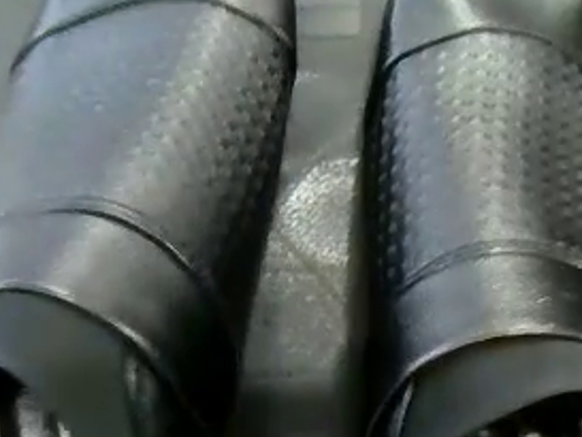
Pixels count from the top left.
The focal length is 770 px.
Of point [506, 403] and point [412, 299], the camera is farther from point [412, 299].
Point [510, 248] appears at a camera distance of 155 mm.
Point [92, 177] lies at roughly 172 mm from the camera.
From the viewpoint of this photo, point [457, 105] is 185 mm away.
Comparing point [546, 75] with point [566, 352], the object at greater depth is point [546, 75].
